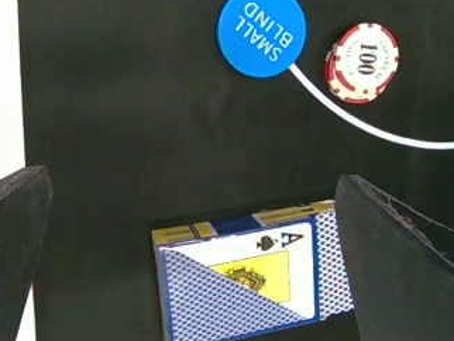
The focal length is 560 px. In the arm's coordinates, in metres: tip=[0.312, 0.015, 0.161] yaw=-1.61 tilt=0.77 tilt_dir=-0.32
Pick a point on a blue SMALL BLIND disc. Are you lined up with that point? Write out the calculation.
Blue SMALL BLIND disc: at (261, 30)
Spot straight below the gripper: (128, 112)
Offset right in the image ≈ 0.071 m
Offset up in the image ≈ 0.043 m
Image right, in the arm's axes = (cos(yaw), sin(yaw)) = (cos(-1.61), sin(-1.61)) = (-0.039, -0.999)
Image up, in the arm's axes = (-sin(yaw), cos(yaw)) = (0.999, -0.039)
Move = offset right × image right + offset up × image up = 0.071 × (-0.039, -0.999) + 0.043 × (0.999, -0.039) = (0.040, -0.073) m
Target = tip + move = (0.312, 0.015) + (0.040, -0.073) = (0.352, -0.058) m
Distance to move = √(0.040² + (-0.073)²) = 0.083 m
Lined up (within 0.02 m)? 0.083 ≥ 0.02, so no
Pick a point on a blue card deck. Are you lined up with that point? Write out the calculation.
Blue card deck: at (247, 276)
Spot straight below the gripper: (128, 112)
Offset right in the image ≈ 0.062 m
Offset up in the image ≈ -0.091 m
Image right, in the arm's axes = (cos(yaw), sin(yaw)) = (cos(-1.61), sin(-1.61)) = (-0.039, -0.999)
Image up, in the arm's axes = (-sin(yaw), cos(yaw)) = (0.999, -0.039)
Move = offset right × image right + offset up × image up = 0.062 × (-0.039, -0.999) + (-0.091) × (0.999, -0.039) = (-0.093, -0.058) m
Target = tip + move = (0.312, 0.015) + (-0.093, -0.058) = (0.219, -0.043) m
Distance to move = √((-0.093)² + (-0.058)²) = 0.110 m
Lined up (within 0.02 m)? 0.110 ≥ 0.02, so no
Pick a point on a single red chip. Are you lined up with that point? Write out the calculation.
Single red chip: at (363, 64)
Spot straight below the gripper: (128, 112)
Offset right in the image ≈ 0.131 m
Offset up in the image ≈ 0.025 m
Image right, in the arm's axes = (cos(yaw), sin(yaw)) = (cos(-1.61), sin(-1.61)) = (-0.039, -0.999)
Image up, in the arm's axes = (-sin(yaw), cos(yaw)) = (0.999, -0.039)
Move = offset right × image right + offset up × image up = 0.131 × (-0.039, -0.999) + 0.025 × (0.999, -0.039) = (0.020, -0.132) m
Target = tip + move = (0.312, 0.015) + (0.020, -0.132) = (0.332, -0.117) m
Distance to move = √(0.020² + (-0.132)²) = 0.134 m
Lined up (within 0.02 m)? 0.134 ≥ 0.02, so no
